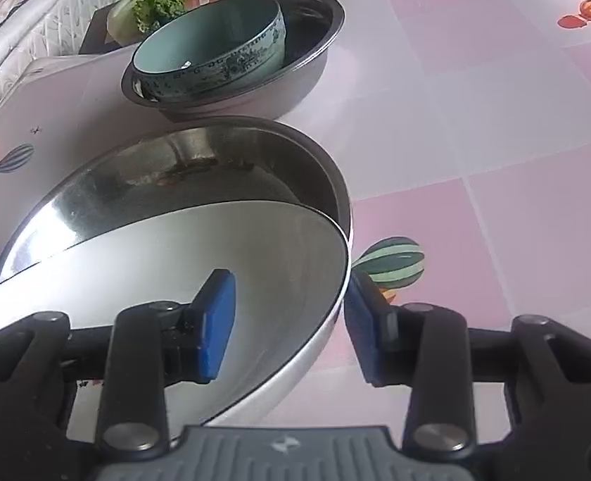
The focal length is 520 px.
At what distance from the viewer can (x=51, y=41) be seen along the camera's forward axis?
89.5 cm

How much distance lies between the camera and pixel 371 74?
36.3 cm

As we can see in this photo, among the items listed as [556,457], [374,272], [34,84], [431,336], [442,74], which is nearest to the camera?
[556,457]

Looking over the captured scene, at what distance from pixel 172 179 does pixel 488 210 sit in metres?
0.178

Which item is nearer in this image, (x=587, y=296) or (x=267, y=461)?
(x=267, y=461)

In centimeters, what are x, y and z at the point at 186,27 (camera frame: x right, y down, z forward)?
(-8.8, -16.9, 39.1)

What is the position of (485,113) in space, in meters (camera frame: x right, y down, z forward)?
(0.116, -0.075, 0.300)

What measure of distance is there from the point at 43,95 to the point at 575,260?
52.9 cm

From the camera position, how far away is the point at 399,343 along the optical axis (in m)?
0.097

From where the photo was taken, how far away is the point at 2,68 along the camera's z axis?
0.710 metres

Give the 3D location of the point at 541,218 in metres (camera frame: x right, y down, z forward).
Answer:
(0.120, -0.007, 0.237)

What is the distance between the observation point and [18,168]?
1.358 feet

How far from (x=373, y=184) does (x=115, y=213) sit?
150 mm

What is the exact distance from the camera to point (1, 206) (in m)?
0.379

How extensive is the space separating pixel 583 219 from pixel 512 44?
173 mm

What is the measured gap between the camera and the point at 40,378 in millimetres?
70

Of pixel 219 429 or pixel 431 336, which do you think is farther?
pixel 431 336

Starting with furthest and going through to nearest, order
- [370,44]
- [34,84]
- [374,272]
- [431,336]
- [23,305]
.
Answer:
1. [34,84]
2. [370,44]
3. [374,272]
4. [23,305]
5. [431,336]

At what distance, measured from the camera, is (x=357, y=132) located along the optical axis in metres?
0.323

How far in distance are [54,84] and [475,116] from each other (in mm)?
451

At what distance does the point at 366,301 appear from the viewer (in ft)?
0.361

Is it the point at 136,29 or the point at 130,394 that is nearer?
the point at 130,394

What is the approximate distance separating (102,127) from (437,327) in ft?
1.279
